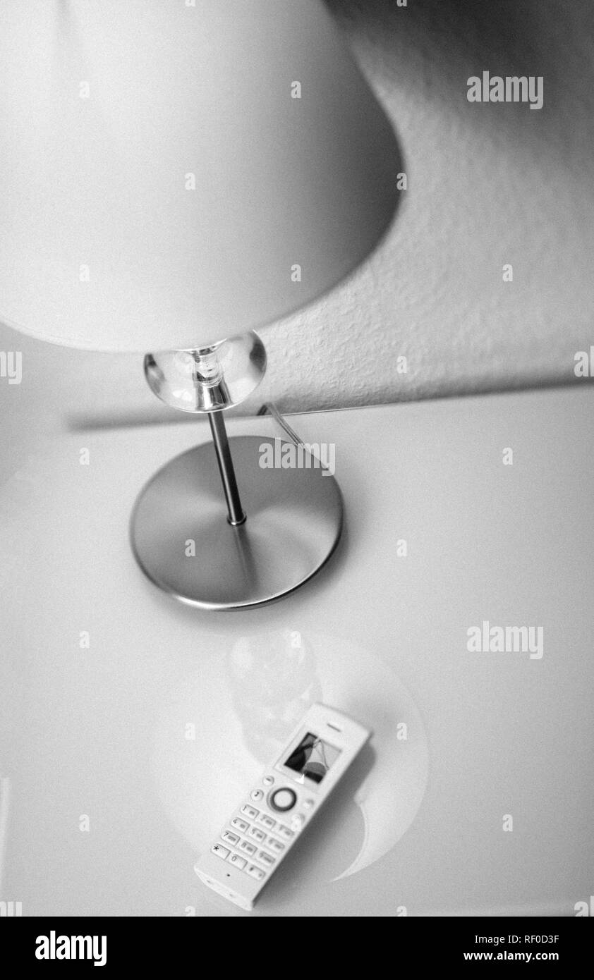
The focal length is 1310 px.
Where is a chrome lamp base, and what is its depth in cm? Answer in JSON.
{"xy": [223, 510], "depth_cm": 94.9}
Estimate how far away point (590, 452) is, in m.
0.978
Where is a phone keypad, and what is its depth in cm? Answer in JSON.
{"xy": [255, 836], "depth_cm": 78.2}
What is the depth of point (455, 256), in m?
0.951
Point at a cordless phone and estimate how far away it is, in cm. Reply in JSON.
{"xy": [281, 806], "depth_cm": 79.1}
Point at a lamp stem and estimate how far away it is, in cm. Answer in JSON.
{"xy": [226, 469], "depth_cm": 89.7}
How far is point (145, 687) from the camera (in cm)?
87.1
